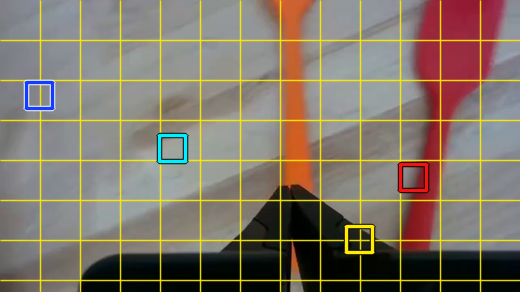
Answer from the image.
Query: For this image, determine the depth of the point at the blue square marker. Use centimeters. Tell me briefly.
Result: Estimated at 16.9 cm.
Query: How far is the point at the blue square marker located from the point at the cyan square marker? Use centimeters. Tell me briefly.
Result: Somewhere around 9.7 cm.
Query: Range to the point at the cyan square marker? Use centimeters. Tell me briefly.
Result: Looks like 15.9 cm.
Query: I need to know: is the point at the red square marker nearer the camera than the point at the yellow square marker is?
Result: no
